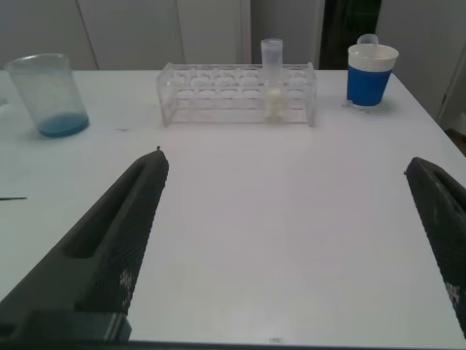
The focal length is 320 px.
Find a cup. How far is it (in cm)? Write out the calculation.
Position in the image: (372, 59)
Edge pixels: (348, 63), (387, 78)
Size in pixels = sqrt((387 - 348)^2 + (78 - 63)^2) = 42 px
Physical size ≈ 6.6 cm
Depth = focal length * physical size / size in pixels = 320 * 6.6 / 42 = 50.3 cm
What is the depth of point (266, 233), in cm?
32.6
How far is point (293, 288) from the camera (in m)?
0.278
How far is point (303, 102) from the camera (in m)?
0.504
